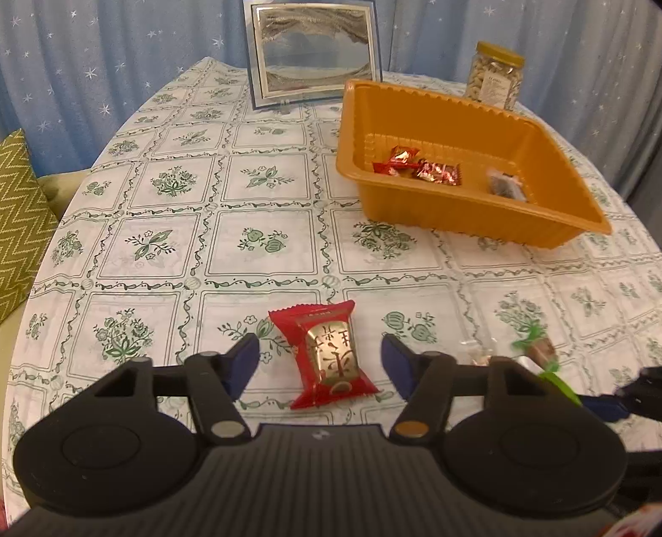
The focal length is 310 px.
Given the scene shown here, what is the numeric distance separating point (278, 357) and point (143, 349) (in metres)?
0.09

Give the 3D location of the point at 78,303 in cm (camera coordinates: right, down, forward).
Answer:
(-20.0, 2.9, 19.0)

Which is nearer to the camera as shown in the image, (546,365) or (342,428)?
(342,428)

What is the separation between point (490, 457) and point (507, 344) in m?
0.18

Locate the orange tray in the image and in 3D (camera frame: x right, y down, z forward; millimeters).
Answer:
(413, 207), at (66, -48, 243)

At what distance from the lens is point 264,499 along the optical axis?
4.1 cm

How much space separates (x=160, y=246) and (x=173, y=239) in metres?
0.01

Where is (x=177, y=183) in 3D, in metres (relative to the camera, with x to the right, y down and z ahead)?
(-0.155, -0.087, 0.285)

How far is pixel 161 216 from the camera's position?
0.26 m

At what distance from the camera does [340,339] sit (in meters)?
0.17

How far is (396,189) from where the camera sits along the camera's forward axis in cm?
22.3

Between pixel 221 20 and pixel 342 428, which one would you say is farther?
pixel 221 20

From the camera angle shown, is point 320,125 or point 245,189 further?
point 320,125

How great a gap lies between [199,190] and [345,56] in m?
0.31

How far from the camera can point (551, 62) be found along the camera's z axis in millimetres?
621

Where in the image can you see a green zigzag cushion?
(12, 216)

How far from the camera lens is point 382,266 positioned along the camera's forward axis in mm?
240

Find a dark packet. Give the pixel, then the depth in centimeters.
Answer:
(504,186), 29.2 centimeters

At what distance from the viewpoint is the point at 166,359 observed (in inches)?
6.92

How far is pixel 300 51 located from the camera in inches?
14.40
